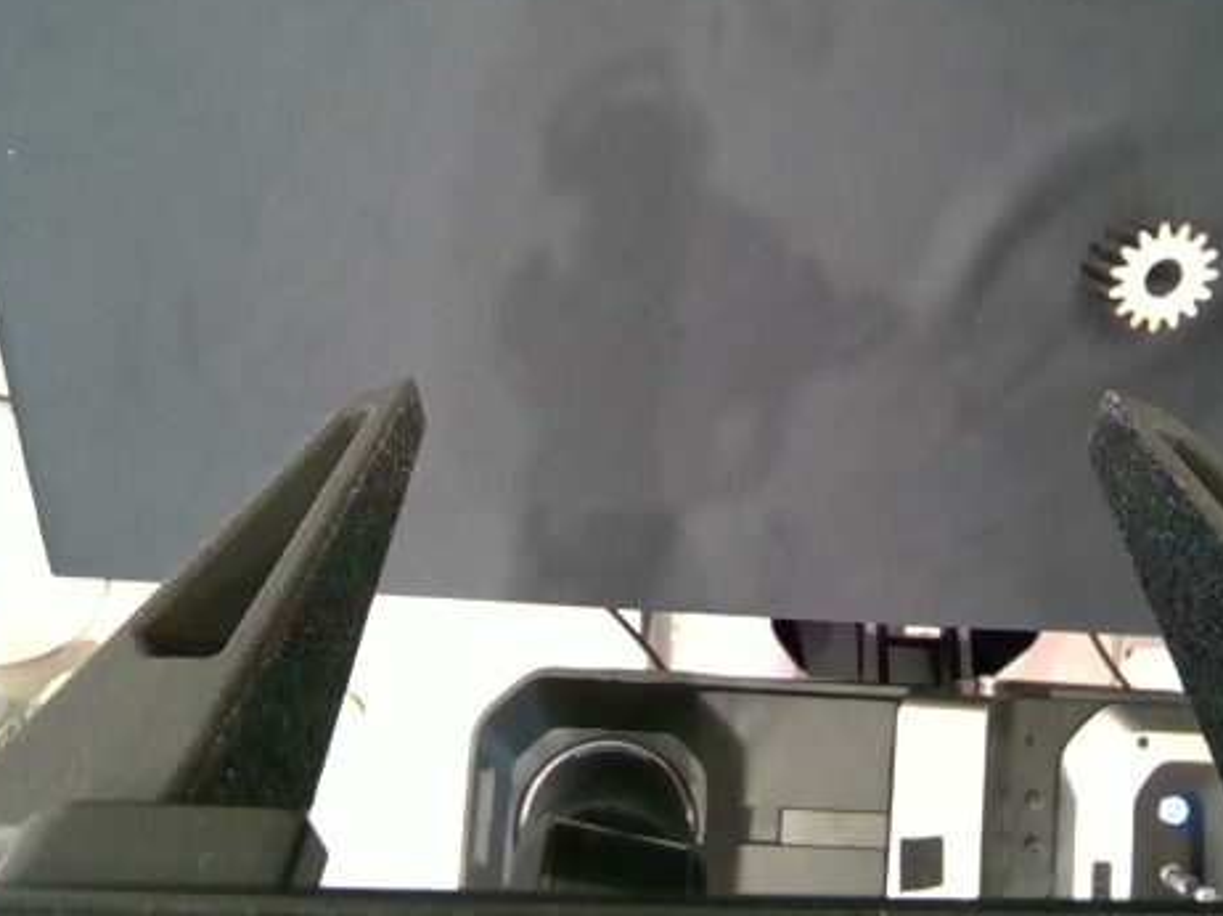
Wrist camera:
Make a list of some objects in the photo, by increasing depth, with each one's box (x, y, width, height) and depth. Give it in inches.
- silver metal part: [1083, 222, 135, 112]; 13.5 in
- silver metal part: [887, 699, 100, 201]; 18.7 in

